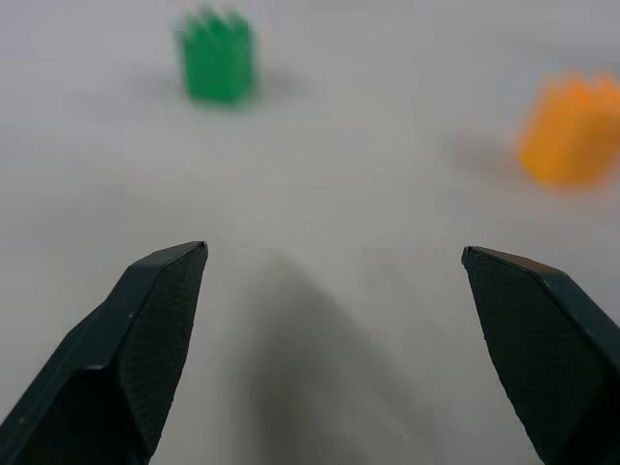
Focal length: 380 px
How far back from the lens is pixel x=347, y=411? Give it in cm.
~10 cm
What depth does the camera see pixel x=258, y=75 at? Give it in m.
~0.23 m
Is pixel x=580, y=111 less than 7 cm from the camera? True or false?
false
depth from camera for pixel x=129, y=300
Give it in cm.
~7 cm
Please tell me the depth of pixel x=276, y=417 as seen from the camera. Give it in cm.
~10 cm
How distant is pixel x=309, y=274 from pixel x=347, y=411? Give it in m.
~0.04 m
